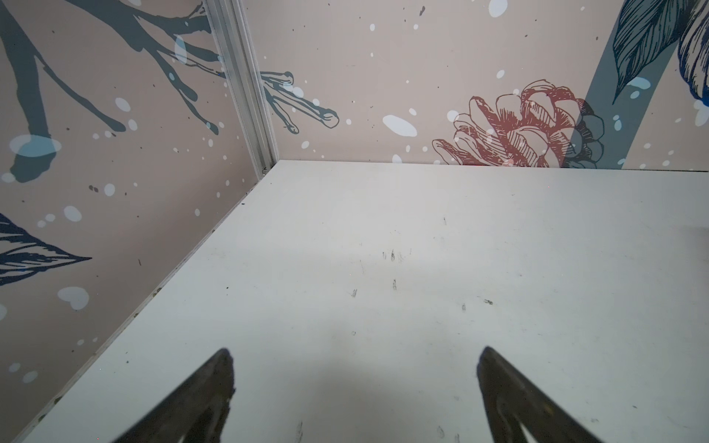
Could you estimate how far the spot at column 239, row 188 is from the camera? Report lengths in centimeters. About 47.5 cm.
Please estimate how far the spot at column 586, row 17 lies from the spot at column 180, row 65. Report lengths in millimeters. The distance is about 554 mm.
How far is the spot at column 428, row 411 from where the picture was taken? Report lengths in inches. The depth is 6.5 in.
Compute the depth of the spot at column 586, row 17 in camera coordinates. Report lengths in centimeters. Somewhere near 33.5 cm.
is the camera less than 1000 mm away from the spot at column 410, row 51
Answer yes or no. yes
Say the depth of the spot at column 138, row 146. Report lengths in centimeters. The depth is 29.6 cm.
